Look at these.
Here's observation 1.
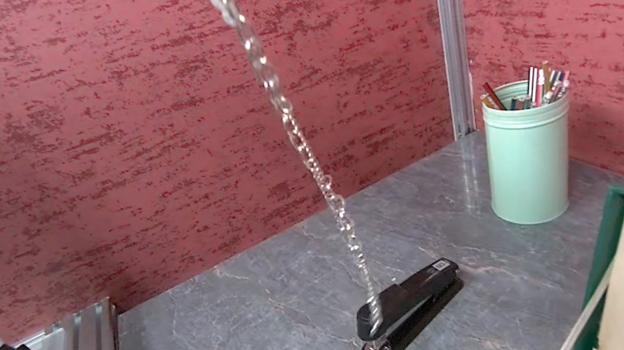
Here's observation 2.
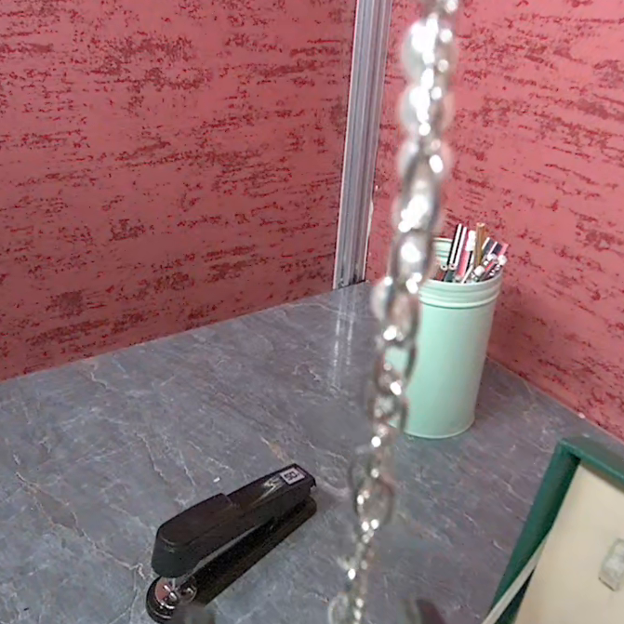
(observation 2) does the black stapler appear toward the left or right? left
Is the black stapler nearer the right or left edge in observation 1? right
